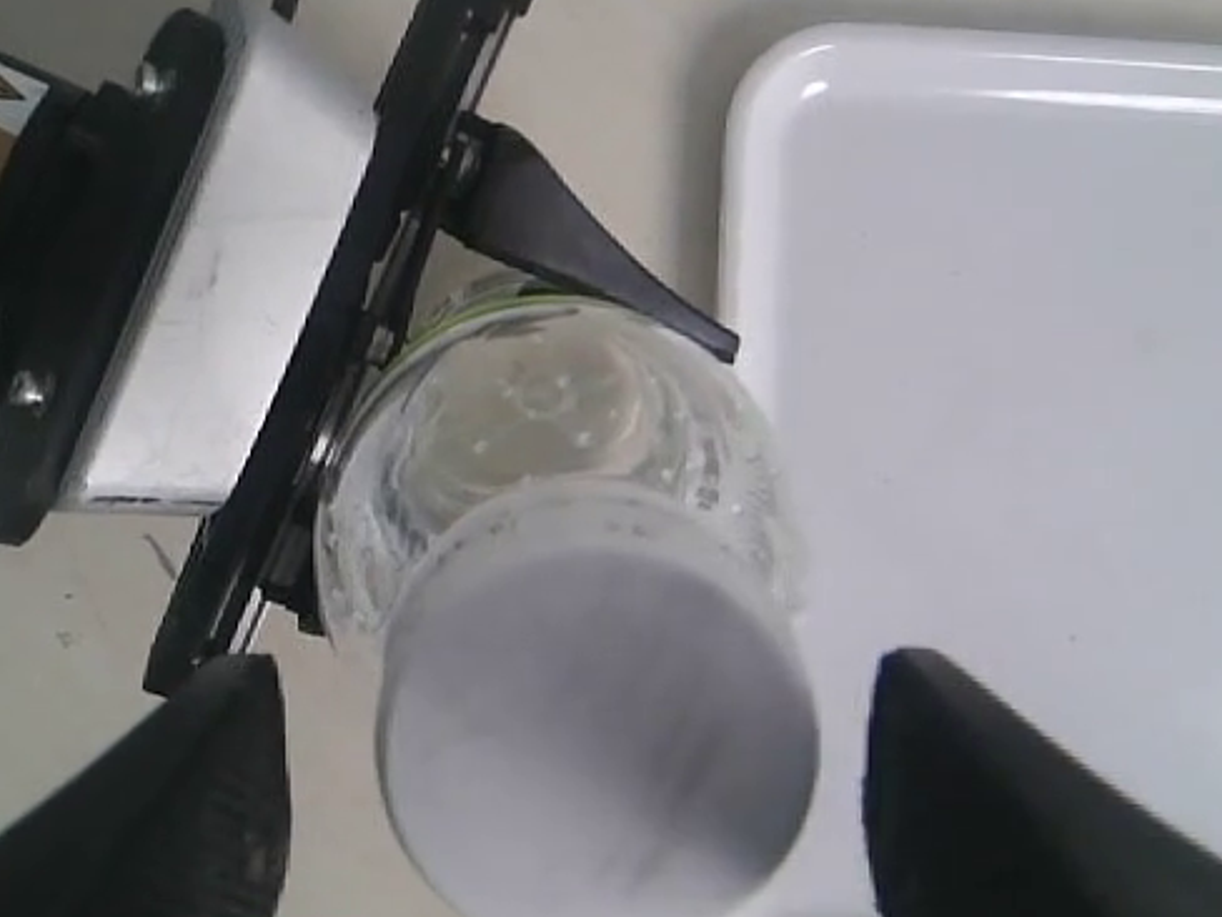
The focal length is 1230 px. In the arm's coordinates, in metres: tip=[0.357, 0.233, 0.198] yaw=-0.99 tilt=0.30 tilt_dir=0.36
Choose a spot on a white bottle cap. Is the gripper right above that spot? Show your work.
White bottle cap: at (597, 770)
Spot straight below the gripper: (582, 746)
Gap right in the picture ≈ -0.001 m
Gap up in the picture ≈ 0.003 m
Picture right, in the arm's axes = (cos(yaw), sin(yaw)) = (cos(-0.99), sin(-0.99)) = (0.549, -0.836)
Picture up, in the arm's axes = (-sin(yaw), cos(yaw)) = (0.836, 0.549)
Move = gap right × picture right + gap up × picture up = -0.001 × (0.549, -0.836) + 0.003 × (0.836, 0.549) = (0.002, 0.002) m
Goal = tip + move = (0.357, 0.233) + (0.002, 0.002) = (0.359, 0.235) m
Distance to move = √(0.002² + 0.002²) = 0.003 m
Lined up (within 0.02 m)? 0.003 < 0.02, so yes
